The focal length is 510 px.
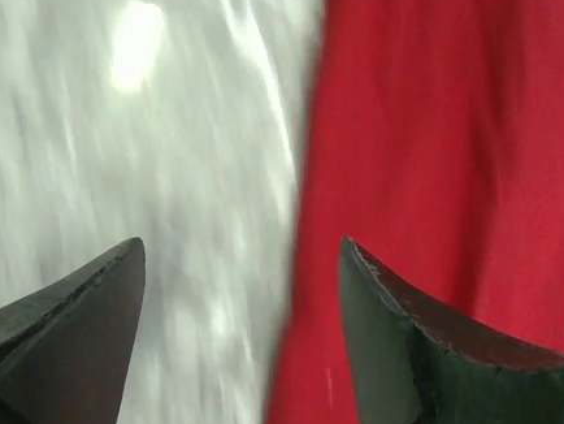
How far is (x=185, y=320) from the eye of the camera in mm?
247

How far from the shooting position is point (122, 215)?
0.731ft

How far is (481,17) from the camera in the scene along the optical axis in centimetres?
28.2

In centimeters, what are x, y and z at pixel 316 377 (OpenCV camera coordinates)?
(1.8, 9.0, 28.5)

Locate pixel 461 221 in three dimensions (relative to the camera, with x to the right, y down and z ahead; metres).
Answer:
(0.105, 0.005, 0.305)

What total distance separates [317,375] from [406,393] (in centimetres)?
21.3

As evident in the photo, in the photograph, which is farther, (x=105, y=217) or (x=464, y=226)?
(x=464, y=226)

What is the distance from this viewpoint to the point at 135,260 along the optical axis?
0.455 ft

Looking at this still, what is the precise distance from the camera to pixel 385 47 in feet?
0.853

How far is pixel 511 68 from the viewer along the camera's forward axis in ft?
0.981

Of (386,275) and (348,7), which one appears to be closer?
(386,275)

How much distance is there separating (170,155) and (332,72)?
0.089 meters

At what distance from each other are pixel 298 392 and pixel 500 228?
0.158 meters

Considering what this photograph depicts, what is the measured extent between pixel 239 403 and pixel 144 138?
147 millimetres

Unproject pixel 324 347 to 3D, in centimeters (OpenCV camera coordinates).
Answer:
(2.3, 7.4, 28.3)

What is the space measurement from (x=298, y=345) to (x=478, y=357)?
21.3 centimetres

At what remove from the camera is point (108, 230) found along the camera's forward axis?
0.222 m

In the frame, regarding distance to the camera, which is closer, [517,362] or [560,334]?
[517,362]

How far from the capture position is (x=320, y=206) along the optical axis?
0.263 m

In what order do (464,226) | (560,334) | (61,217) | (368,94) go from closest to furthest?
(61,217) < (368,94) < (464,226) < (560,334)

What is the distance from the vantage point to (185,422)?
0.259 meters

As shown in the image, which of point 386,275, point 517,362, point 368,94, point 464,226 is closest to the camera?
point 517,362

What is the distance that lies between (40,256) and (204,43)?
11.6 centimetres
